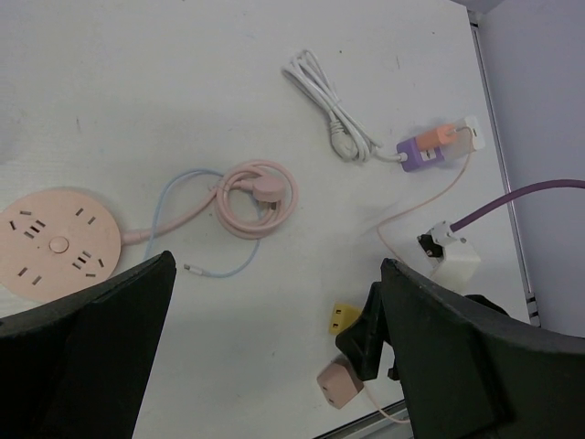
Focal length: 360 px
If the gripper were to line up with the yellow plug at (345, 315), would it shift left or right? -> Right
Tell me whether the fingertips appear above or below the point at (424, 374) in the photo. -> Above
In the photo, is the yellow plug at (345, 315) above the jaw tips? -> No
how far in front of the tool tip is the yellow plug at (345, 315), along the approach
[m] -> 0.118 metres
